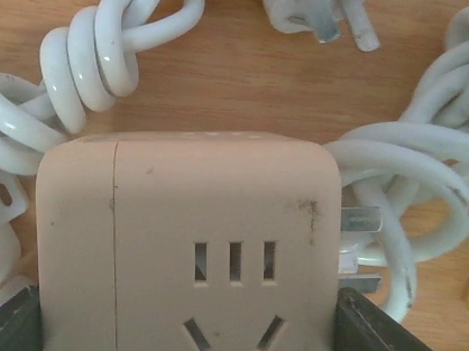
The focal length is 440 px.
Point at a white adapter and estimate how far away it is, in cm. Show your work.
Position in the image: (189, 246)
Edges: (39, 279), (337, 279)
Size in the image = 337 − 39 = 298 px
Actual size ≈ 5.2 cm
Depth = focal length × actual size / size in the image = 440 × 5.2 / 298 = 7.7 cm
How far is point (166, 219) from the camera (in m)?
0.076
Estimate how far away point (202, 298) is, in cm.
7.7
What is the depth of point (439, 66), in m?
0.130
